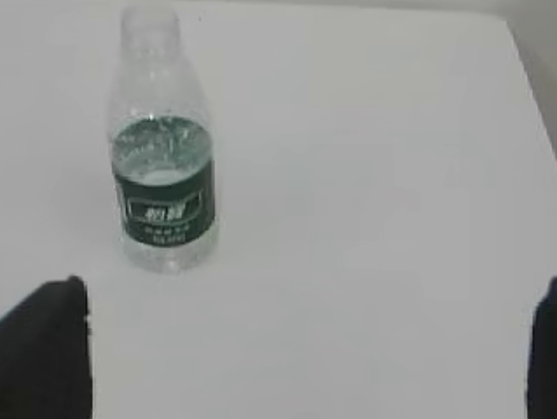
Work out how far the surface at (526, 109) is from the camera's viewpoint. Give it in mm. Answer: 663
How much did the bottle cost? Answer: The photo doesn't show what the bottle cost, so I can't tell.
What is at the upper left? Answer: It is a clear plastic bottle with a green label.
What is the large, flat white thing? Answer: It looks like a white tabletop.
